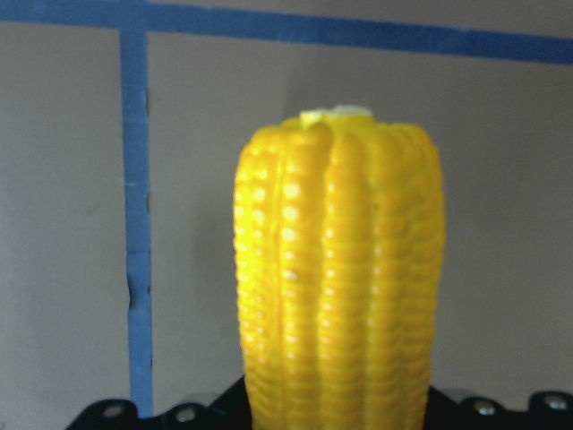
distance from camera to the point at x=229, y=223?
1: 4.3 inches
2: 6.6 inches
2
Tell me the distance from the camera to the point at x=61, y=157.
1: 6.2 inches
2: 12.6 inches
1
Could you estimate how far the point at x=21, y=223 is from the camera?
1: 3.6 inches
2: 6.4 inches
2
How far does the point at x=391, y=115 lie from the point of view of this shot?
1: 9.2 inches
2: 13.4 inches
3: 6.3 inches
3
